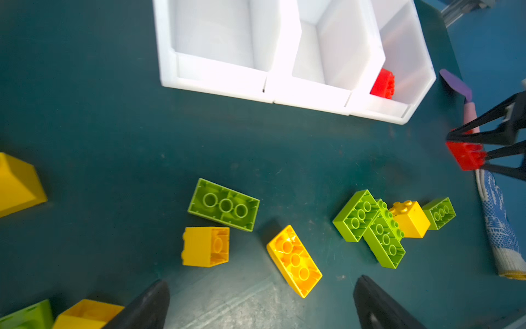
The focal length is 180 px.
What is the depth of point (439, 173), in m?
0.359
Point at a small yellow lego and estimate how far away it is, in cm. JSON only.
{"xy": [408, 213], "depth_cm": 26.0}
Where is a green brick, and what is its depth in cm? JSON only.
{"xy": [218, 203], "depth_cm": 18.4}
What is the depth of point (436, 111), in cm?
40.3
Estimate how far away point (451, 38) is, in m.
0.509
